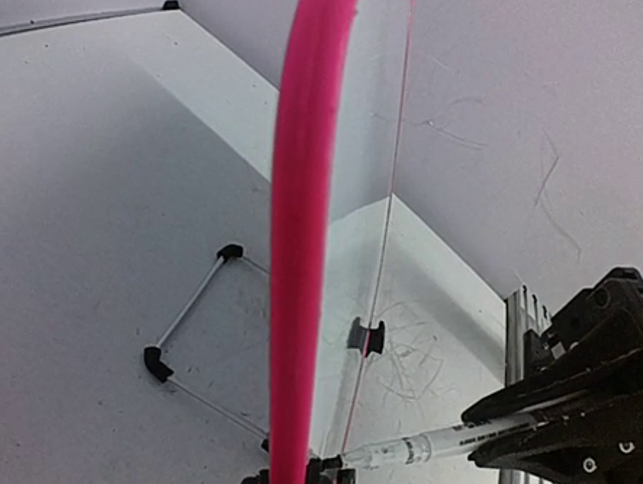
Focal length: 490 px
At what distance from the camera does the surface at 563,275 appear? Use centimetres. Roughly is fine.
It's about 74 cm away.

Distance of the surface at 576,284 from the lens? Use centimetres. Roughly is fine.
Its depth is about 74 cm.

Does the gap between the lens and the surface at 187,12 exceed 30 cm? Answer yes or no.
yes

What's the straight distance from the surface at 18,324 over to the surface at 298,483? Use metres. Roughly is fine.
0.26 m or so.

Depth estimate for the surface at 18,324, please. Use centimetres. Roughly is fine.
26 cm or so.

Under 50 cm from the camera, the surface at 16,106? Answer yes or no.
yes

